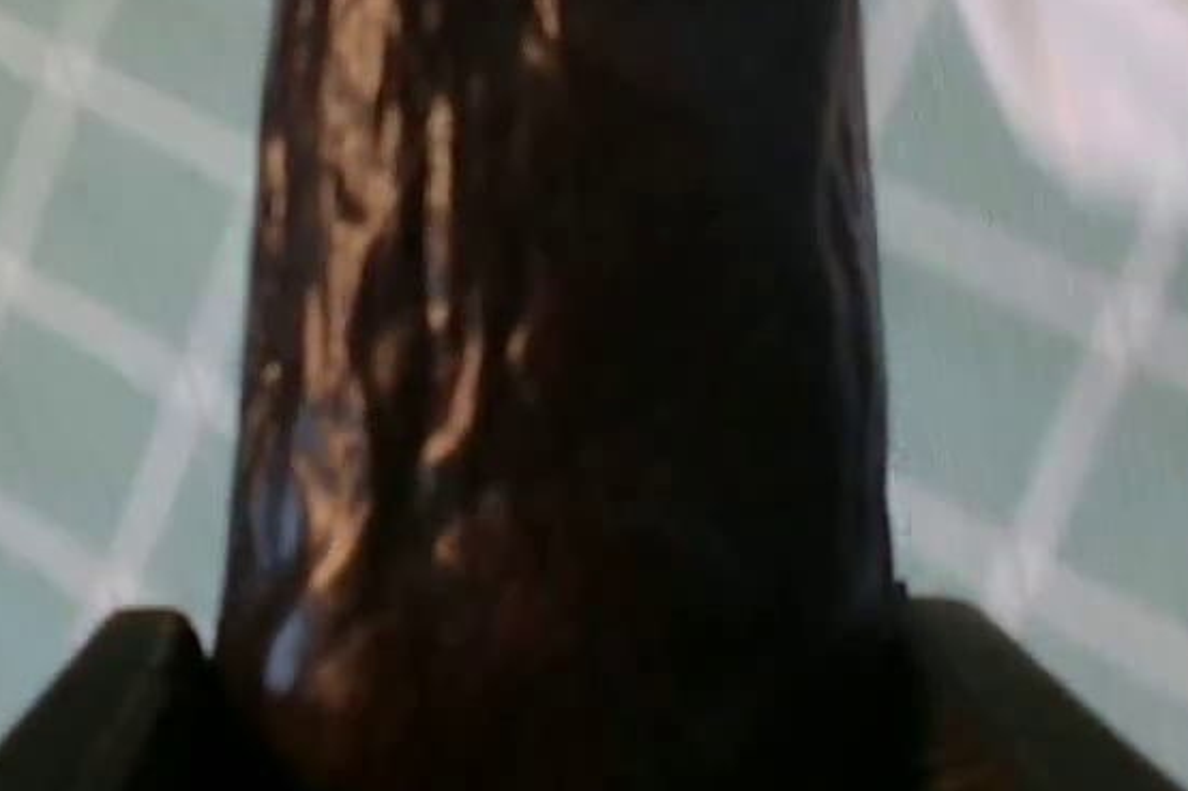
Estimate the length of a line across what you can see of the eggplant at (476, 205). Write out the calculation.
Actual size ~ 3.1 cm
Endpoints: (256, 205), (869, 205)
Size in pixels = 869 - 256 = 613 px
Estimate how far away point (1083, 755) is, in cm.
8.0
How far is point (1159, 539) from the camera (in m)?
0.30
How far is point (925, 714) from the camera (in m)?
0.09
